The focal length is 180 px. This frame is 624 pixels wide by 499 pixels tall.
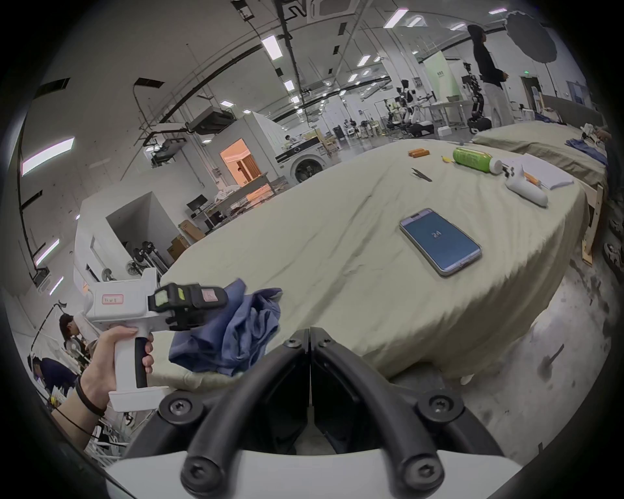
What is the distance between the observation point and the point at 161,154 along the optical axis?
4.32 m

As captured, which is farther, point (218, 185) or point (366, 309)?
point (218, 185)

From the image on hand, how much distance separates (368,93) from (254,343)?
928.9 centimetres

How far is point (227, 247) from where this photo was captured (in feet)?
2.54

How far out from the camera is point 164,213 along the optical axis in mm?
4508

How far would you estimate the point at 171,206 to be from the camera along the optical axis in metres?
4.77

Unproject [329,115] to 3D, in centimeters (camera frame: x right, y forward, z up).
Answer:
(75.8, 666.8, 586.3)

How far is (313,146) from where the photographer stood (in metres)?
1.98

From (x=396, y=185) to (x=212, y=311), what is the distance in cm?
52.9

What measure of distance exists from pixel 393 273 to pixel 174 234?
6.54 metres

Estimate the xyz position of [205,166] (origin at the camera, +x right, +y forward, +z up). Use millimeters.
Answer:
(-4029, 5748, 3153)

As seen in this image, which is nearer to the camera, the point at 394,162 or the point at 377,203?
the point at 377,203

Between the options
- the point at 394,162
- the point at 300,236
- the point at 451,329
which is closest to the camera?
the point at 451,329

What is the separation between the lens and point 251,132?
5813 mm

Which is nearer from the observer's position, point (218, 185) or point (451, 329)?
point (451, 329)

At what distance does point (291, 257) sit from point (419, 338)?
321 millimetres

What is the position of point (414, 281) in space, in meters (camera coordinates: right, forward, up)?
(0.134, 0.217, -0.042)

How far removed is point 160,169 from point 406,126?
7.80 meters

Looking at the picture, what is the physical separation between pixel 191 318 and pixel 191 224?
6401mm

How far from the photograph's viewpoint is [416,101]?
305.6 cm

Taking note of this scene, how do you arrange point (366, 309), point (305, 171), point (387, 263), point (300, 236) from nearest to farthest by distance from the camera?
point (366, 309) < point (387, 263) < point (300, 236) < point (305, 171)

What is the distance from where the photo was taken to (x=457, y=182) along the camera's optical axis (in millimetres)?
332

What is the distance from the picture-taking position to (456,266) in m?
0.19
